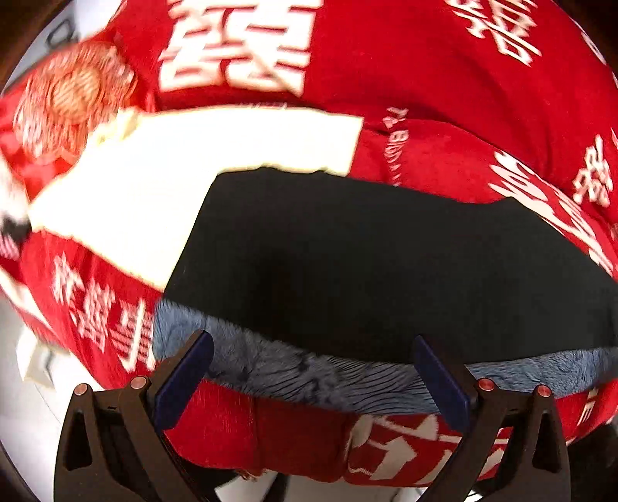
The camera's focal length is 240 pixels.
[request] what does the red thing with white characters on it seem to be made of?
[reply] it seems to be made of soft fabric.
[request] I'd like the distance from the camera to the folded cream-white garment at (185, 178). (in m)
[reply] 0.234 meters
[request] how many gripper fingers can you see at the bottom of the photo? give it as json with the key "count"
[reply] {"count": 2}
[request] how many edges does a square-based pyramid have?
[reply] a square-based pyramid has eight edges.
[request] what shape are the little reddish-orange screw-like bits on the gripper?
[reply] they're round.
